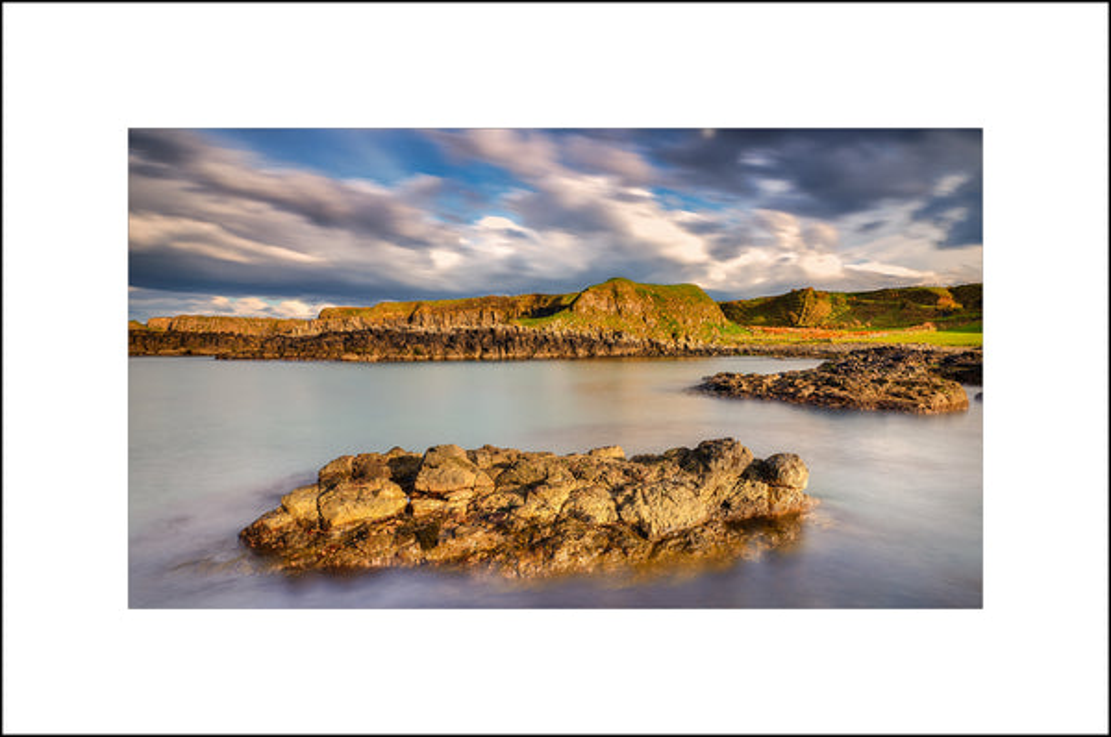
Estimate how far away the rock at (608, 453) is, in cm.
449.6
